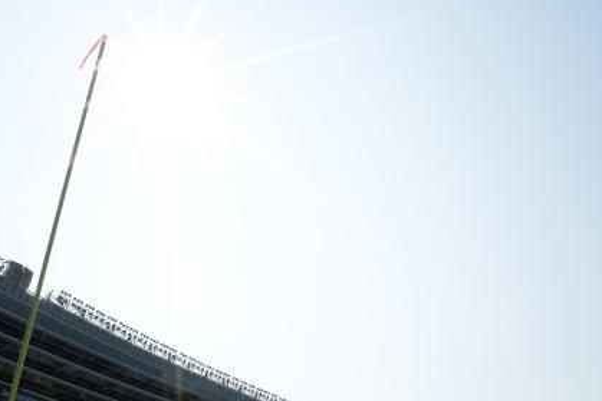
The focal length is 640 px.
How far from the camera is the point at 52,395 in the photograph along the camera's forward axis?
52615 mm

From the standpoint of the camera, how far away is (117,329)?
5874cm

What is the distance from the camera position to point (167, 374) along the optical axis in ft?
200

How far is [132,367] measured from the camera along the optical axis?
2278 inches

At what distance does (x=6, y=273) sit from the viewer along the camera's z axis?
52.4 meters

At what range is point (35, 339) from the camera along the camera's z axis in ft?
170
